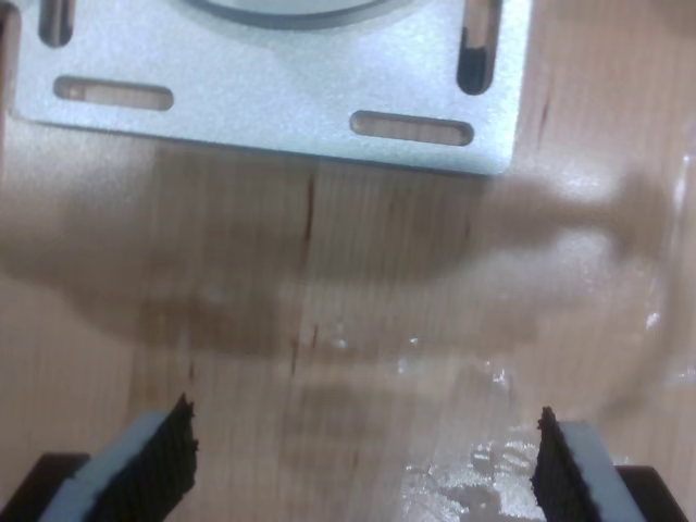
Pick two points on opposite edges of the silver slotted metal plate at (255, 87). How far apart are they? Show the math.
Actual span: about 13.4 cm
Edge pixels: (16, 87), (520, 87)
Span in pixels = 520 - 16 = 504 px
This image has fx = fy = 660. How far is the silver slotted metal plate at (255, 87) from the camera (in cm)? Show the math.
Distance = focal length * actual span / span in pixels = 660 * 13.4 / 504 = 17.5 cm
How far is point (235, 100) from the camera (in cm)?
17.7
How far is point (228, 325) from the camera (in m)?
0.186
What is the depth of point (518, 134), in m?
0.177
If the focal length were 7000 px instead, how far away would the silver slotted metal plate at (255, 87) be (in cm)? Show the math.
Distance = focal length * actual span / span in pixels = 7000 * 13.4 / 504 = 186.1 cm
